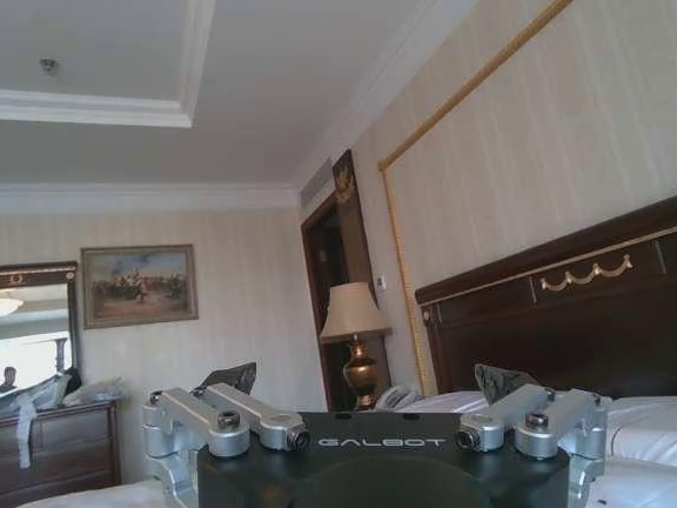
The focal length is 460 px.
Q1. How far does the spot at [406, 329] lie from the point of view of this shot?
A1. It's roughly 2630 millimeters from the lens.

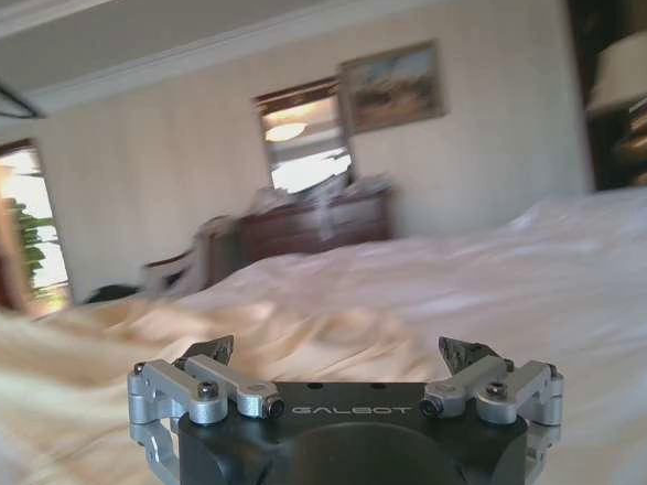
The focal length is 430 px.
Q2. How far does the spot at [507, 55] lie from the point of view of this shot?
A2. It's roughly 3449 millimeters from the lens.

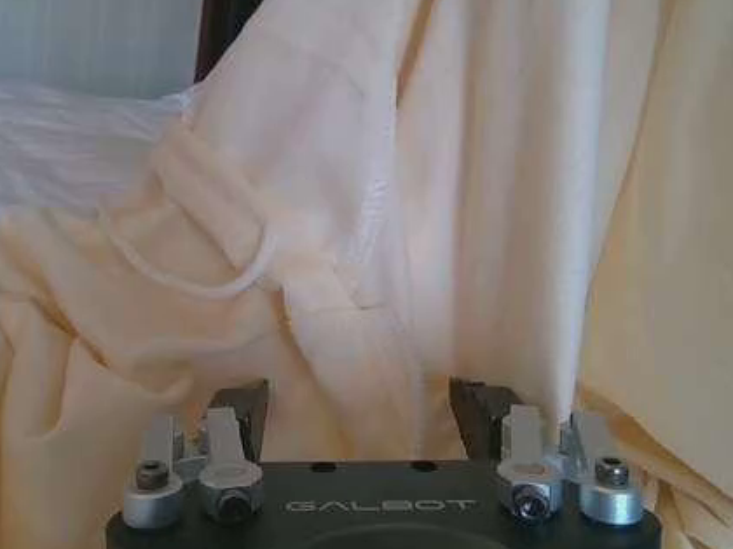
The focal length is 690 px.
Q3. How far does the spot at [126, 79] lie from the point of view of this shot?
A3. It's roughly 3590 millimeters from the lens.

